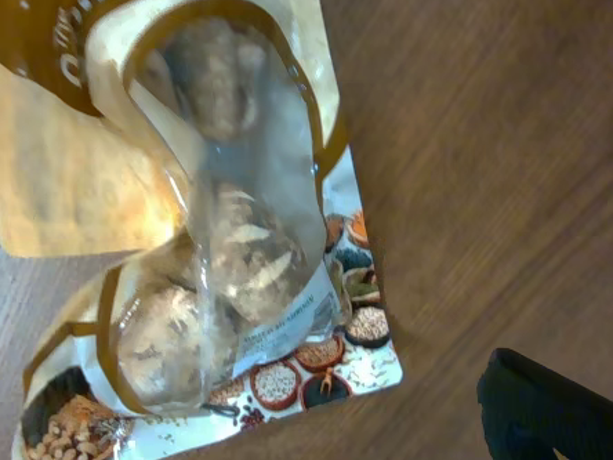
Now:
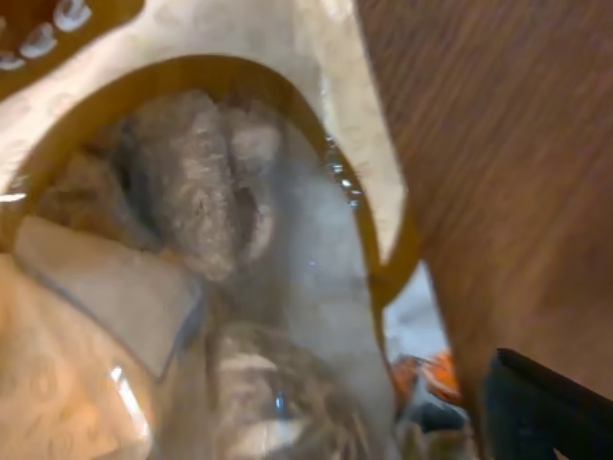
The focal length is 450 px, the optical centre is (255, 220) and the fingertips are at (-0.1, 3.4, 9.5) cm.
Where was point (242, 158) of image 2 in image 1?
[242, 63]
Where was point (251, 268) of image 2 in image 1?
[243, 136]
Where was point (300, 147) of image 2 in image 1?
[277, 64]
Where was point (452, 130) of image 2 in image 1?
[373, 64]
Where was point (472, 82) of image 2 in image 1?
[388, 34]
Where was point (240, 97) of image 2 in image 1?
[245, 24]
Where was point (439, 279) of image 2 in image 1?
[360, 164]
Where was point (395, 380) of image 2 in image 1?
[328, 228]
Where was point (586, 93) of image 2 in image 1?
[456, 46]
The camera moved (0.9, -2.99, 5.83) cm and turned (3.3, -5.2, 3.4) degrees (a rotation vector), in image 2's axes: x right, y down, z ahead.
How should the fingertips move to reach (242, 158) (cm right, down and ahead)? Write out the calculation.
Match in image 1: (242, 63)
Lens distortion: small
With the camera's turn undone = (242, 63) rotated by (-3.3, 5.2, -3.4) degrees = (274, 91)
Disparity in y = 91 − 158 = -67 px
Pixels from centre = 91 − 220 = -129 px
Depth = (focal length × move down − pixels from centre × move ahead) ÷ disparity = (450 × (-2.99) − (-129) × 5.83) ÷ (-67) = (-1345.5 − (-752.07)) ÷ (-67) = -593.43 ÷ (-67) = 8.9 cm
Right of the camera = (x − centre x) × depth ÷ focal length = (242 − 255) × 8.9 ÷ 450 = -0.3 cm
Down from the camera = (y − centre y) × depth ÷ focal length = (158 − 220) × 8.9 ÷ 450 = -1.2 cm
Offset = (right, down, depth) − fingertips = (-0.3, -1.2, 8.9) − (-0.1, 3.4, 9.5) = (-0.2, -4.6, -0.6) cm
If I closed now, would that point be between the fingertips? no
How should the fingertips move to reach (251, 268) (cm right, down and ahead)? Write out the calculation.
Match in image 1: (243, 136)
Lens distortion: small
With the camera's turn undone = (243, 136) rotated by (-3.3, 5.2, -3.4) degrees = (280, 162)
Disparity in y = 162 − 268 = -106 px
Pixels from centre = 162 − 220 = -58 px
Depth = (focal length × move down − pixels from centre × move ahead) ÷ disparity = (450 × (-2.99) − (-58) × 5.83) ÷ (-106) = (-1345.5 − (-338.14)) ÷ (-106) = -1007.36 ÷ (-106) = 9.5 cm
Right of the camera = (x − centre x) × depth ÷ focal length = (251 − 255) × 9.5 ÷ 450 = -0.1 cm
Down from the camera = (y − centre y) × depth ÷ focal length = (268 − 220) × 9.5 ÷ 450 = 1.0 cm
Offset = (right, down, depth) − fingertips = (-0.1, 1.0, 9.5) − (-0.1, 3.4, 9.5) = (0.0, -2.4, 0.0) cm
If I closed now, would that point be between the fingertips? no
